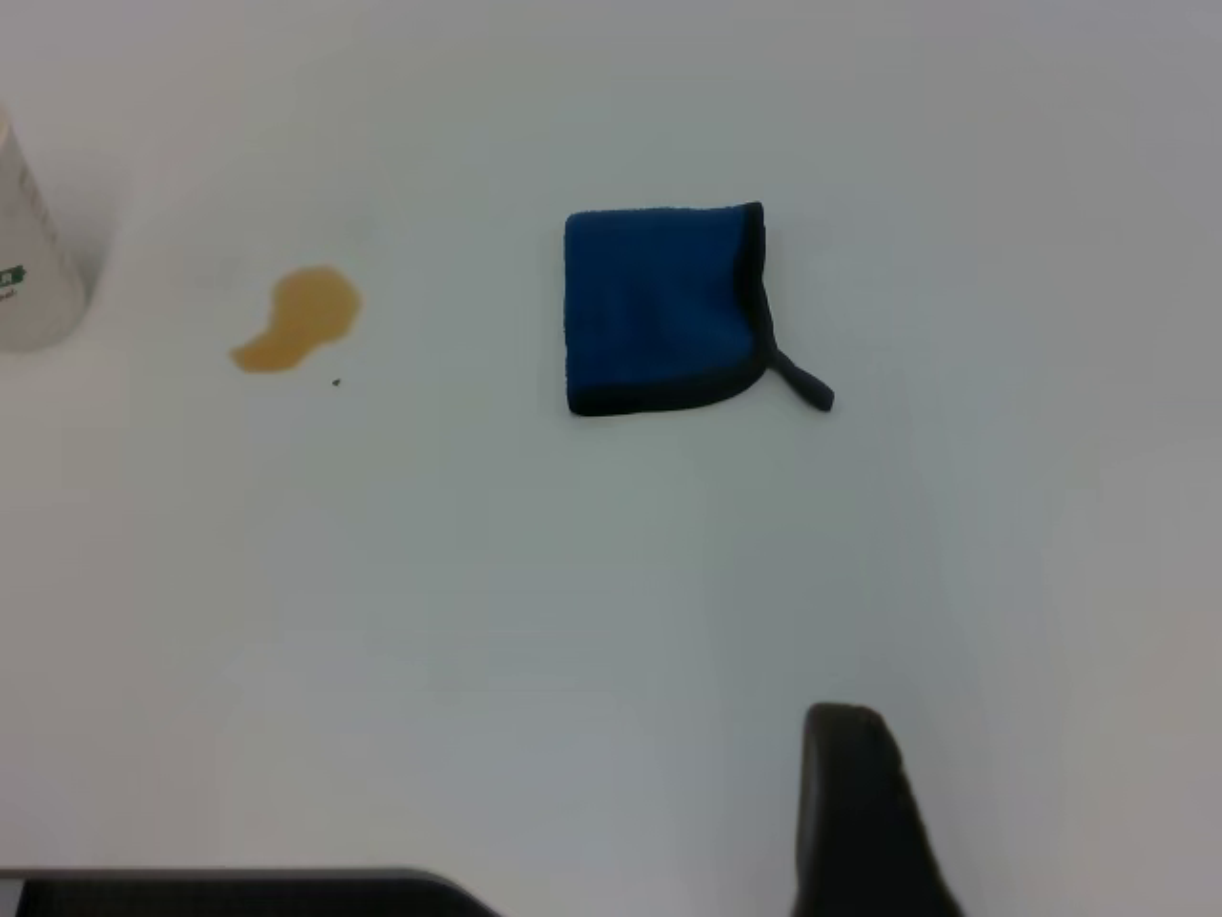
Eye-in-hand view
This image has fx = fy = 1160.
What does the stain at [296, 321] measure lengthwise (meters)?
0.076 m
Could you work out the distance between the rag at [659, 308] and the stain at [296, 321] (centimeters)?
19.3 cm
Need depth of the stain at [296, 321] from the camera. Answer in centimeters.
61.8 cm
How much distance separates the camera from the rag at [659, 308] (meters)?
0.596 m
